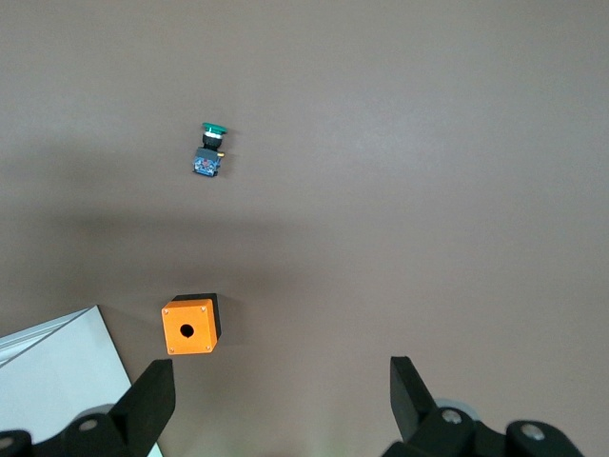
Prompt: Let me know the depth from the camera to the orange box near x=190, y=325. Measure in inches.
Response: 23 inches

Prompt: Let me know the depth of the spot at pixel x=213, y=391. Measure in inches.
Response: 26 inches

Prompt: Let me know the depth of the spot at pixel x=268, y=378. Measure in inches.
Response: 26 inches

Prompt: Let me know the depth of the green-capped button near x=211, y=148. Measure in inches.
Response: 23 inches

